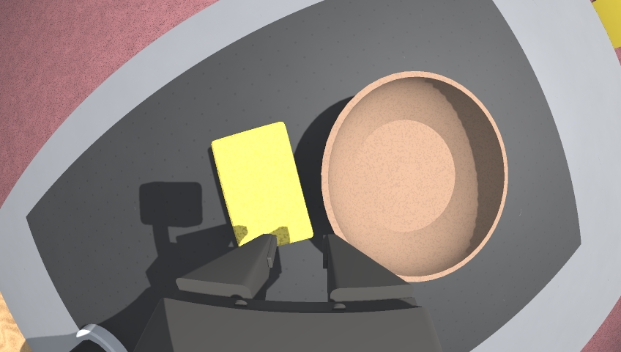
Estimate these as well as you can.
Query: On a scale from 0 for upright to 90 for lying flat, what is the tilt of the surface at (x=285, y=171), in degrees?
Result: 90 deg
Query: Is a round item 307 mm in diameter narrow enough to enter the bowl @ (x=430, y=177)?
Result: no
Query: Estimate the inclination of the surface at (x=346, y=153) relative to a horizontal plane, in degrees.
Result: 49 deg
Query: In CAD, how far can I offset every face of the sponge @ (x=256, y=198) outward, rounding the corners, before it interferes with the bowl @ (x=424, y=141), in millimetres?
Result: 19 mm
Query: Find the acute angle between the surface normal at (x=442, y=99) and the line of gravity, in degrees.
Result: 62 deg
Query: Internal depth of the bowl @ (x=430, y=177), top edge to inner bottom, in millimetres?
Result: 42 mm
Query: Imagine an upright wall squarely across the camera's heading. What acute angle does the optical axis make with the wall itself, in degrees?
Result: 2 deg
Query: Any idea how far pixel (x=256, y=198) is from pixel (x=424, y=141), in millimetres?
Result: 149 mm
